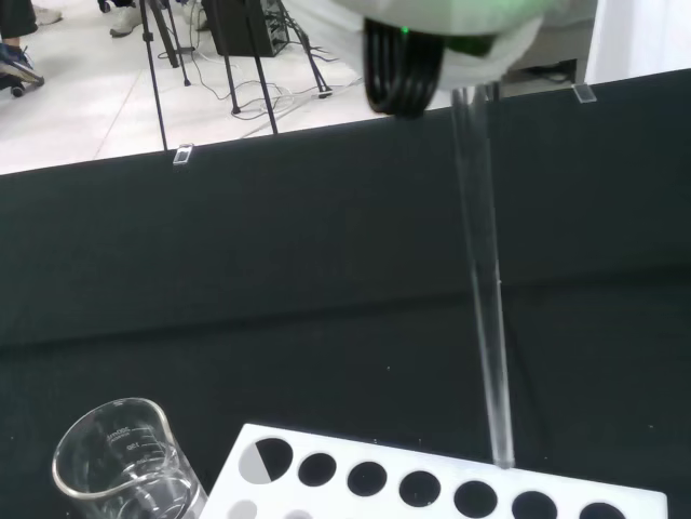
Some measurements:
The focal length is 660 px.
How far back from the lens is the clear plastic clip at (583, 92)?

Approx. 81.0 centimeters.

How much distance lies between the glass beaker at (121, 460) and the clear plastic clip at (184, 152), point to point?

Approx. 50.2 centimeters.

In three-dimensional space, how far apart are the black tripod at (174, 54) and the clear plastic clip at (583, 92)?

Approx. 245.9 centimeters.

